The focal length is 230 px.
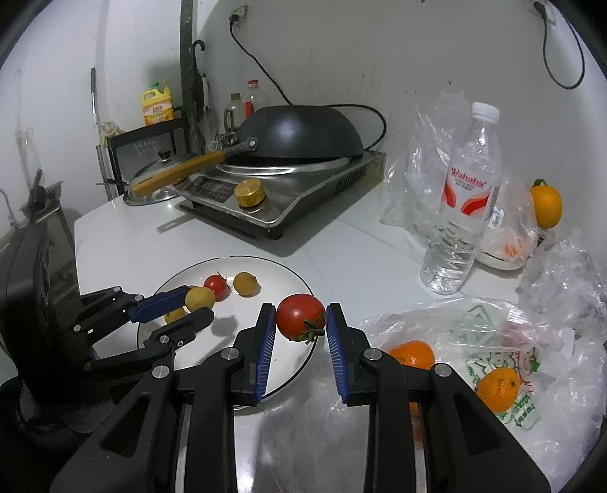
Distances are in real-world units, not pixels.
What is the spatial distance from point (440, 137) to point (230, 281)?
0.325 metres

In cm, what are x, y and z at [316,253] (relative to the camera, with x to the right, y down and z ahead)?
(2.3, 0.8, 32.8)

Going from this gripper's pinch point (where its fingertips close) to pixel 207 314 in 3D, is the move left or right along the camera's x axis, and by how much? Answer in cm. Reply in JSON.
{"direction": "left", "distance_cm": 7.3}

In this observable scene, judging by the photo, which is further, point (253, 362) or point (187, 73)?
point (187, 73)

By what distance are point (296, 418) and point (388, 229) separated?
0.325 metres

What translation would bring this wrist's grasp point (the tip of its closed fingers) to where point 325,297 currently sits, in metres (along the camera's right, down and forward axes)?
(0.028, 0.019, 0.130)

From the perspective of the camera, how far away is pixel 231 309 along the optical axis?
0.235m

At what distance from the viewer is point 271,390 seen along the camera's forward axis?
0.142m

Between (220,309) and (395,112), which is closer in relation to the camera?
(220,309)

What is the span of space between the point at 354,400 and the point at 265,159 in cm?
40.1

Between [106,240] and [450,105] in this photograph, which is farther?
[106,240]

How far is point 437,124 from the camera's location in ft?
0.824

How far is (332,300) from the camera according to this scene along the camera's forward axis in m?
0.255

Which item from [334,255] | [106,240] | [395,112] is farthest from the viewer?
[395,112]

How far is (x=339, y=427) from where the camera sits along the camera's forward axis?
13.3cm

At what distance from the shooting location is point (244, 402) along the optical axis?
6.5cm

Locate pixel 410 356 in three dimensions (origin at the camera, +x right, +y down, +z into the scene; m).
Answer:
(0.084, 0.083, 0.150)

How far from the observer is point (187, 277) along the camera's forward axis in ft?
0.809

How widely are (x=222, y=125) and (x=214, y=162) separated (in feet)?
2.203

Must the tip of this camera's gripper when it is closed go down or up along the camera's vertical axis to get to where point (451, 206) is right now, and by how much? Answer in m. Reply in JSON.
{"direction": "up", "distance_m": 0.080}

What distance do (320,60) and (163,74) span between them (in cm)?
81.4

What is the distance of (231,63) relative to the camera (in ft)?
2.252

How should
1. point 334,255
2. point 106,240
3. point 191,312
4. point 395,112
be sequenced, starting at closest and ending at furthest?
1. point 191,312
2. point 334,255
3. point 106,240
4. point 395,112

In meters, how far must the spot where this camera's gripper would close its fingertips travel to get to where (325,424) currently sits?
0.095

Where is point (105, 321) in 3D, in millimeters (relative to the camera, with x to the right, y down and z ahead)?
(-148, 56, 124)

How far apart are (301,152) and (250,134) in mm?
115

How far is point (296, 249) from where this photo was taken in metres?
0.336
